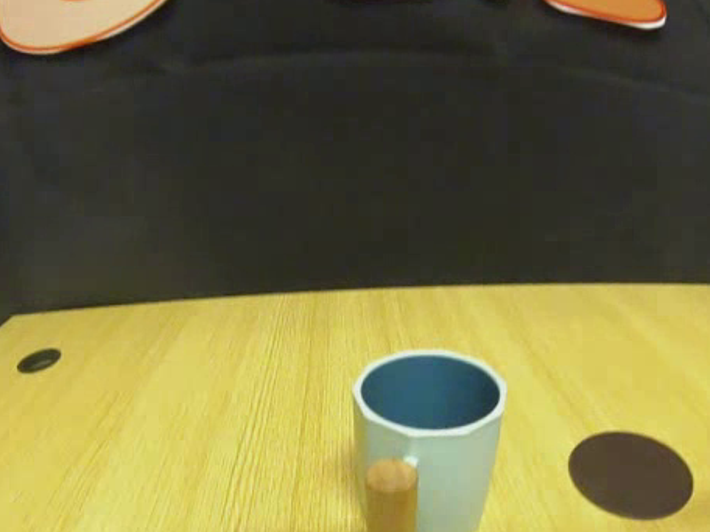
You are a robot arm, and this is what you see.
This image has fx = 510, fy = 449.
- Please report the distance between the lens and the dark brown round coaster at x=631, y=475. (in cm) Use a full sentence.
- The dark brown round coaster at x=631, y=475 is at a depth of 27.7 cm.
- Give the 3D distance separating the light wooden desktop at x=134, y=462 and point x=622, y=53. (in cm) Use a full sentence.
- In the real scene, the light wooden desktop at x=134, y=462 and point x=622, y=53 are separated by 72.1 cm, point to point.
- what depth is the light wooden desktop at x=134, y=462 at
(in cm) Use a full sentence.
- The z-distance from the camera to the light wooden desktop at x=134, y=462 is 31.9 cm.
